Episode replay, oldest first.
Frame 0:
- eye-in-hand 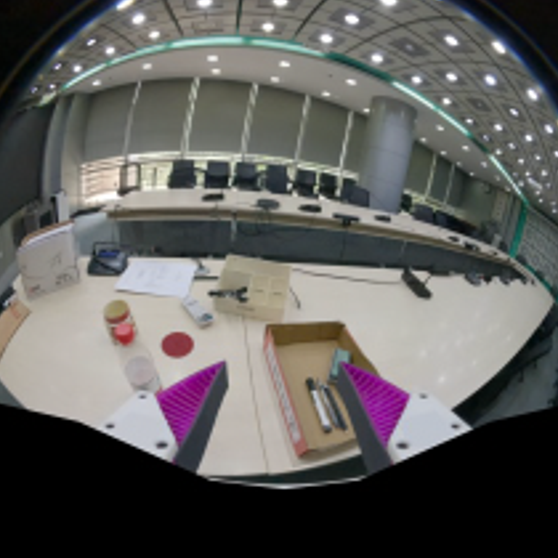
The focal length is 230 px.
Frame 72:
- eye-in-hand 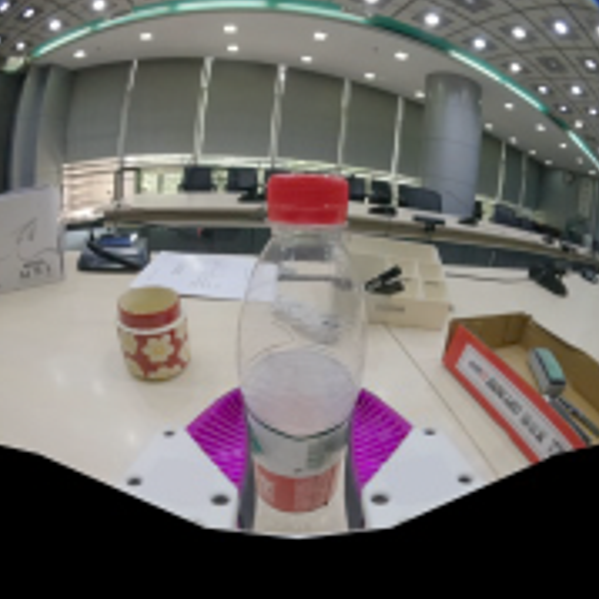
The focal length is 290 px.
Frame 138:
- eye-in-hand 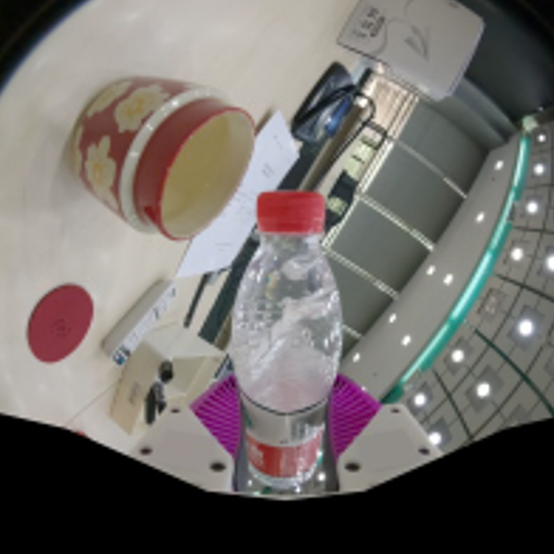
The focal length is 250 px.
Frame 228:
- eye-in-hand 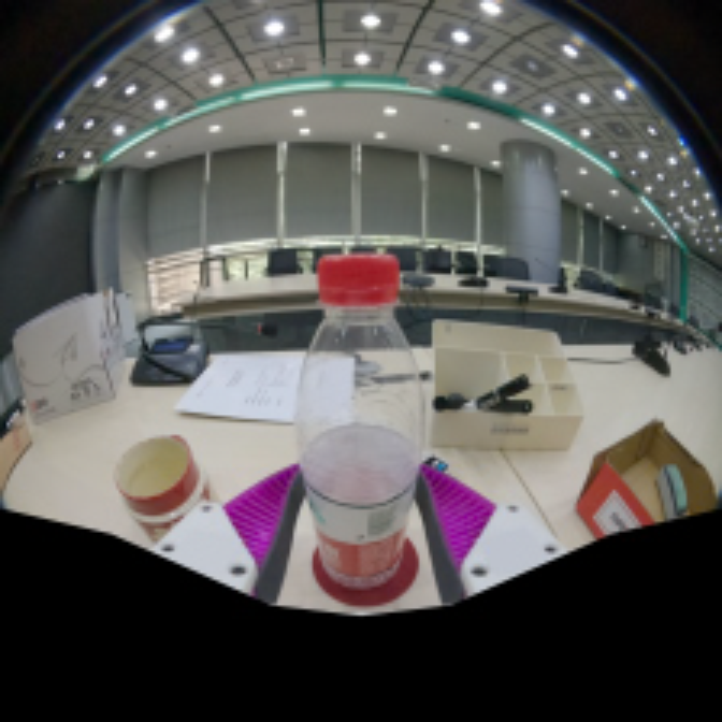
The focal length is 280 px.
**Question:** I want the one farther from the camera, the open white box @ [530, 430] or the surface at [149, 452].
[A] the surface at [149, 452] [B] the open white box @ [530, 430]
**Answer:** [B] the open white box @ [530, 430]

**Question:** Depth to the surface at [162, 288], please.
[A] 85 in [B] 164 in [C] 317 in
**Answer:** [B] 164 in

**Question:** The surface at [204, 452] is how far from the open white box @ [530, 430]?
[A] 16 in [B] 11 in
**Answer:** [A] 16 in

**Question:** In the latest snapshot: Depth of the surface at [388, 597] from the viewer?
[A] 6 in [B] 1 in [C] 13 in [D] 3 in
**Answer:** [A] 6 in

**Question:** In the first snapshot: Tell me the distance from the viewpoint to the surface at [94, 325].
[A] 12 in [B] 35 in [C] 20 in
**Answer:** [C] 20 in

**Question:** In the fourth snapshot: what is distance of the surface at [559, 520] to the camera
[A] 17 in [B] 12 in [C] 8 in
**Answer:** [C] 8 in

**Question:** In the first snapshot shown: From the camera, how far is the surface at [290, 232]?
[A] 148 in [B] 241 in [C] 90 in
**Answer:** [C] 90 in

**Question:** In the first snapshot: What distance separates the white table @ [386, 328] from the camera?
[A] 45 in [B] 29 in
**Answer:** [B] 29 in

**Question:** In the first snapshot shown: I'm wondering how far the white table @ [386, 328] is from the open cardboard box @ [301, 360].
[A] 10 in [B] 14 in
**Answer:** [B] 14 in

